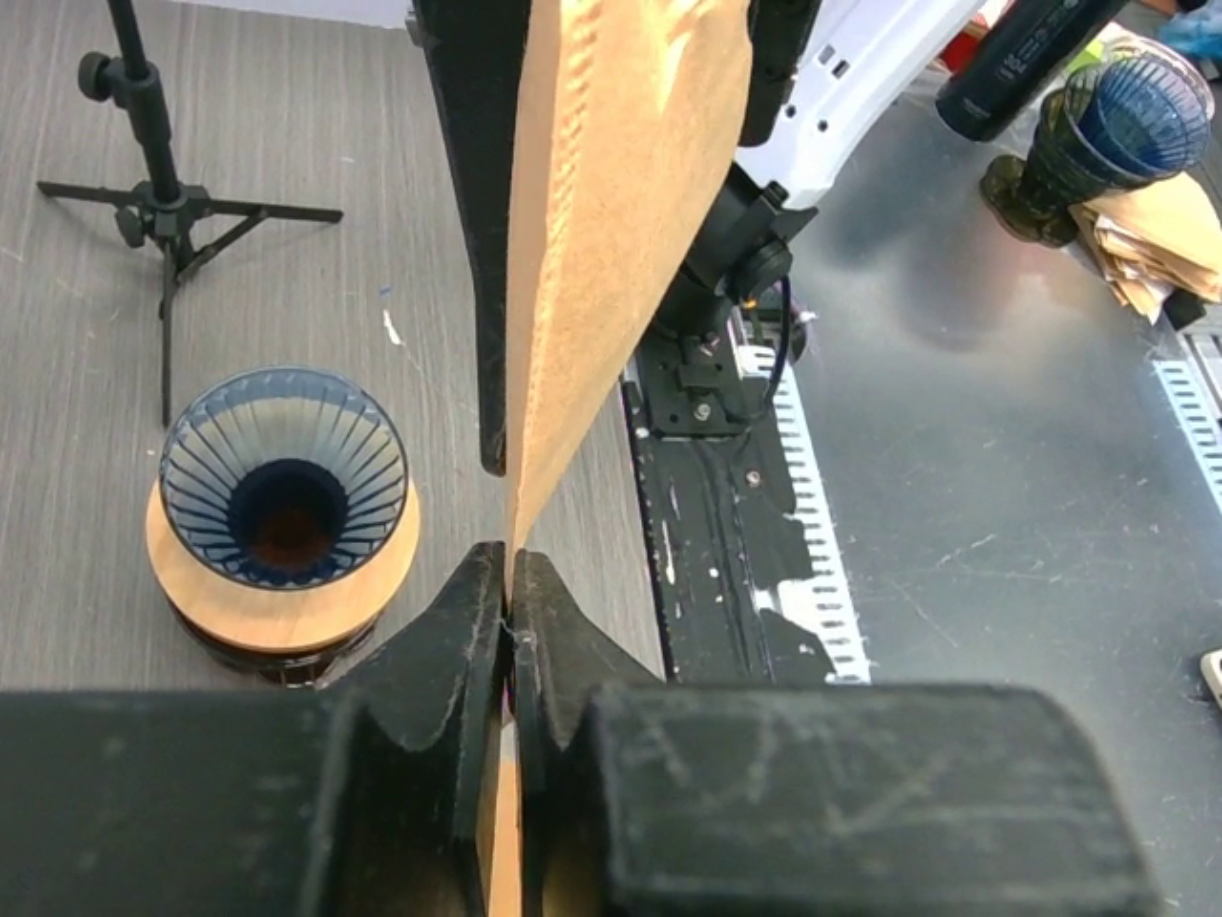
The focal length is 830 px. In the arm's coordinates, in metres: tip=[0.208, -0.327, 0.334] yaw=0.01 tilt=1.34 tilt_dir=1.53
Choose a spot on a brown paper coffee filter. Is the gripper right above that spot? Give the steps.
Brown paper coffee filter: at (634, 77)
Going straight down, the gripper lands at: (405, 766)
Offset right in the picture ~ 0.000 m
Offset up in the picture ~ 0.023 m
Picture right, in the arm's axes = (cos(yaw), sin(yaw)) = (cos(0.01), sin(0.01)) = (1.000, 0.010)
Picture up, in the arm's axes = (-sin(yaw), cos(yaw)) = (-0.010, 1.000)
Move = offset right * picture right + offset up * picture up = 0.000 * (1.000, 0.010) + 0.023 * (-0.010, 1.000) = (0.000, 0.023) m
Target = tip + move = (0.208, -0.327) + (0.000, 0.023) = (0.208, -0.304) m
Distance to move = sqrt(0.000**2 + 0.023**2) = 0.023 m
Lined up (within 0.02 m)? 0.023 >= 0.02, so no
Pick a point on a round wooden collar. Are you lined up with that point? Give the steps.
Round wooden collar: at (279, 621)
Going straight down, the gripper lands at: (405, 766)
Offset right in the picture ~ -0.062 m
Offset up in the picture ~ 0.047 m
Picture right, in the arm's axes = (cos(yaw), sin(yaw)) = (cos(0.01), sin(0.01)) = (1.000, 0.010)
Picture up, in the arm's axes = (-sin(yaw), cos(yaw)) = (-0.010, 1.000)
Move = offset right * picture right + offset up * picture up = -0.062 * (1.000, 0.010) + 0.047 * (-0.010, 1.000) = (-0.062, 0.046) m
Target = tip + move = (0.208, -0.327) + (-0.062, 0.046) = (0.146, -0.281) m
Distance to move = sqrt((-0.062)**2 + 0.046**2) = 0.077 m
Lined up (within 0.02 m)? 0.077 >= 0.02, so no
